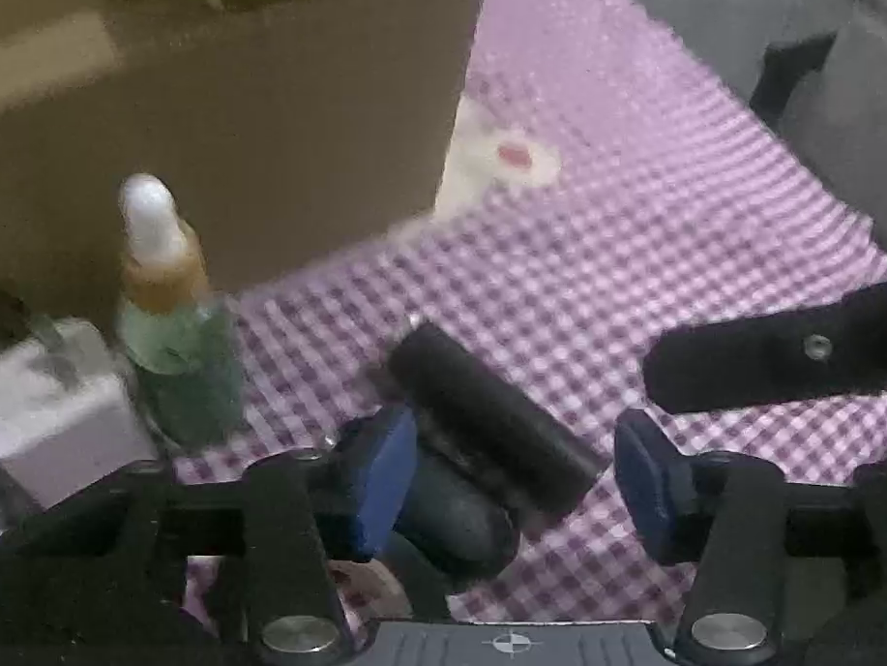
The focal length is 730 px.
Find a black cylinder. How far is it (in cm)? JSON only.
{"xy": [488, 417], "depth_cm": 21.6}
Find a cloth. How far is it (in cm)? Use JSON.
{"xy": [676, 212], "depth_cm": 30.6}
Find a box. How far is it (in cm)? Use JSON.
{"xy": [10, 24], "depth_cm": 28.5}
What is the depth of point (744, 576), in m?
0.07
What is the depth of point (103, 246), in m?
0.18
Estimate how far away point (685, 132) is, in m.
0.35
